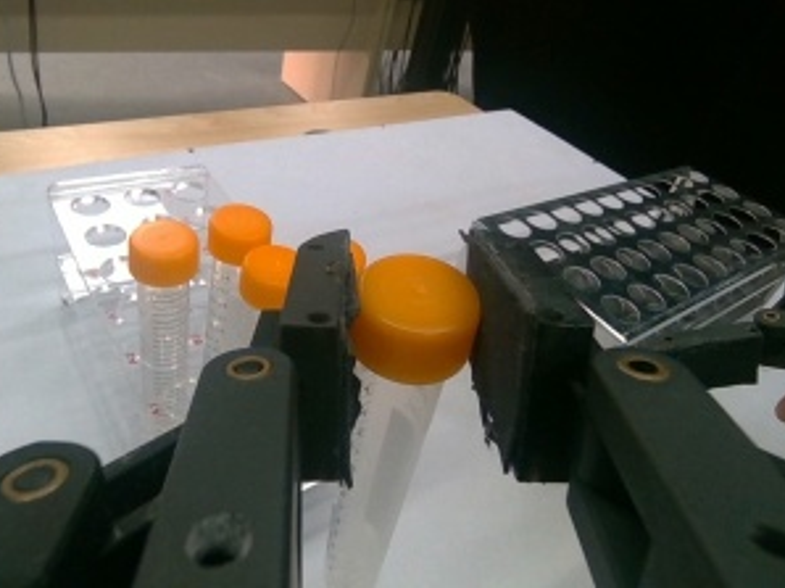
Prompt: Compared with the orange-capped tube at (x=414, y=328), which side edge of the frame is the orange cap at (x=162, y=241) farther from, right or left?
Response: Right

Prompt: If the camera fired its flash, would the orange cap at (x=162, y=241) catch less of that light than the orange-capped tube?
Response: Yes

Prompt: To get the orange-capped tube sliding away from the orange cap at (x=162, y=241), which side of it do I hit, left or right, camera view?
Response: Left

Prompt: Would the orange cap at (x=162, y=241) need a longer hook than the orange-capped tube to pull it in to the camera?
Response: Yes

